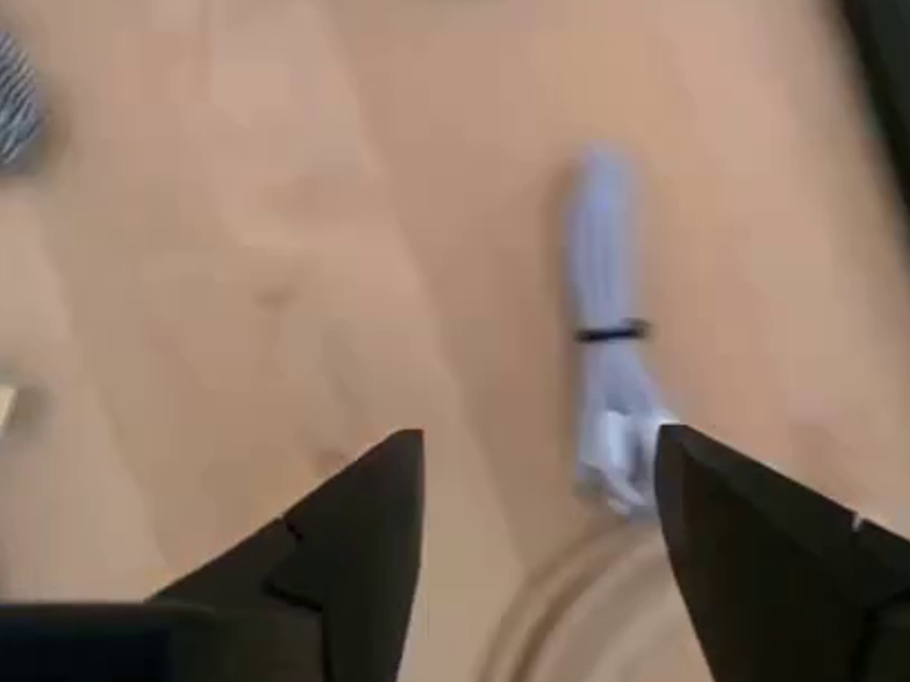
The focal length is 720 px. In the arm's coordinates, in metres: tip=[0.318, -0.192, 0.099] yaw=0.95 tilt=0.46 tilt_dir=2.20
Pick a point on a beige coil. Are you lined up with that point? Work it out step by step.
Beige coil: pixel (575, 622)
Going straight down, the gripper lands at: (450, 423)
Error right in the picture ≈ 0.038 m
Error up in the picture ≈ -0.060 m
Picture right, in the arm's axes = (cos(yaw), sin(yaw)) = (cos(0.95), sin(0.95)) = (0.582, 0.813)
Picture up, in the arm's axes = (-sin(yaw), cos(yaw)) = (-0.813, 0.582)
Move = error right · picture right + error up · picture up = 0.038 · (0.582, 0.813) + (-0.060) · (-0.813, 0.582) = (0.071, -0.004) m
Goal = tip + move = (0.318, -0.192) + (0.071, -0.004) = (0.389, -0.196) m
Length of the move = √(0.071² + (-0.004)²) = 0.071 m
Lined up (within 0.02 m)? 0.071 ≥ 0.02, so no
